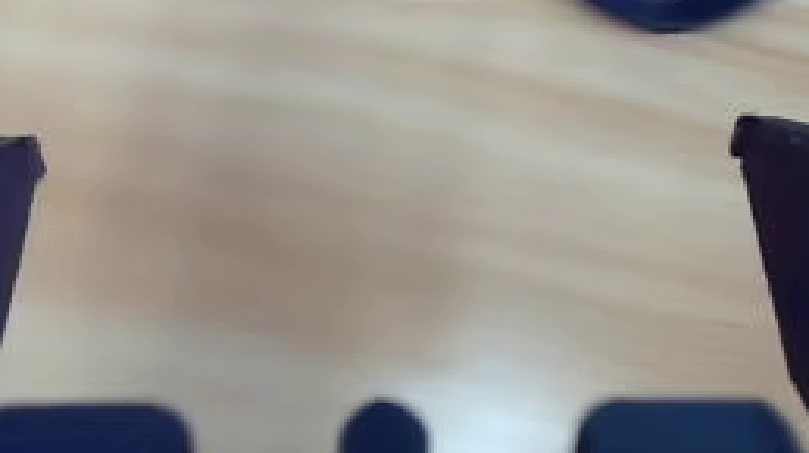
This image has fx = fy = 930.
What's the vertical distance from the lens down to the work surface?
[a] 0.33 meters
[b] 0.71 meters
[a]
